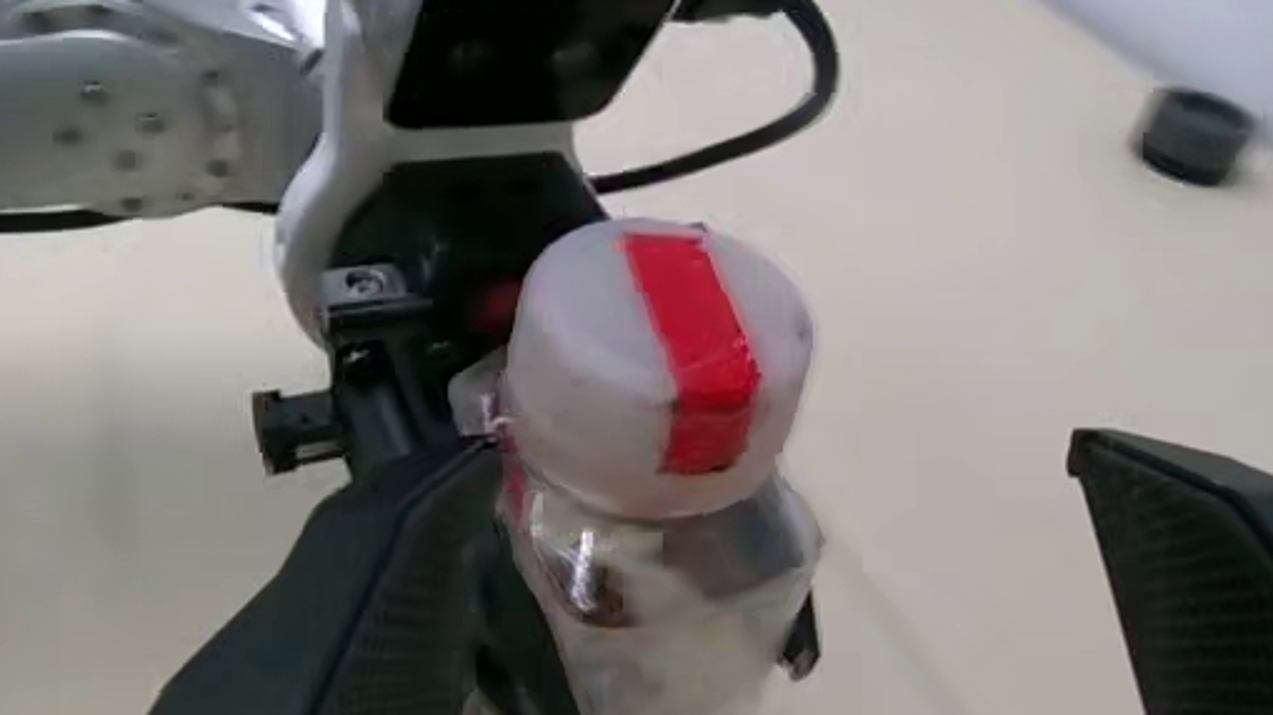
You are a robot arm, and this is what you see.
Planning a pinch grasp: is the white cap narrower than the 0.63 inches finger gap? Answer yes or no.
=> no
